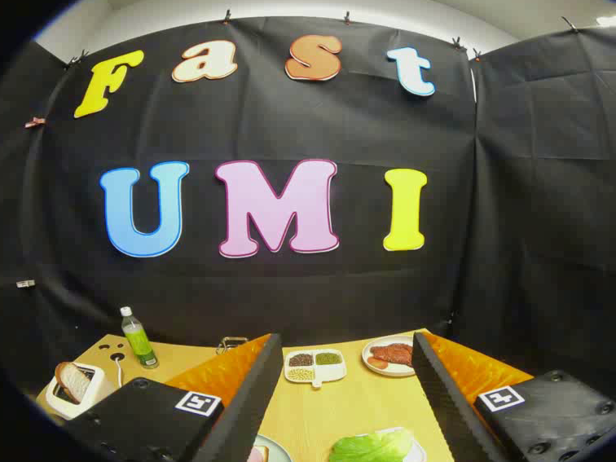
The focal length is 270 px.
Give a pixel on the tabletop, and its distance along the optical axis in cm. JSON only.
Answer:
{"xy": [342, 414], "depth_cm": 42.2}

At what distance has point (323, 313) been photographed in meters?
0.80

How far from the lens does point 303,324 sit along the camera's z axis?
796 millimetres

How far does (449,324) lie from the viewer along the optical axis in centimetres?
88.5

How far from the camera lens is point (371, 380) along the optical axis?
0.54m

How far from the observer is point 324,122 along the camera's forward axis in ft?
2.48

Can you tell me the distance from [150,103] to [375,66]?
0.79m

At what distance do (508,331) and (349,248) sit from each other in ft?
2.24

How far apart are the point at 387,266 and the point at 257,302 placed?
1.404 ft

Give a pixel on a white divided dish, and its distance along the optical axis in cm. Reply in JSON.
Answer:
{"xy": [315, 365], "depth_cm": 60.9}

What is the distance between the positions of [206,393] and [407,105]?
987 mm

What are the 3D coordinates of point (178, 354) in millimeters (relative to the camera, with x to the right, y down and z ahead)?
(-414, 422, 666)

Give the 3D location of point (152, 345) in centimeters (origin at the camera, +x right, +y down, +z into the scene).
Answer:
(-52.8, 42.2, 69.2)

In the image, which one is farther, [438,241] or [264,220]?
[438,241]

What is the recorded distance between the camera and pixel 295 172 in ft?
2.47

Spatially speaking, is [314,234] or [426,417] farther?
[314,234]

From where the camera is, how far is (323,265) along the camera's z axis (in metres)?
0.79

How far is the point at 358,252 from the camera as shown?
80.1 cm

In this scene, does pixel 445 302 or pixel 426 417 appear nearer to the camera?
pixel 426 417
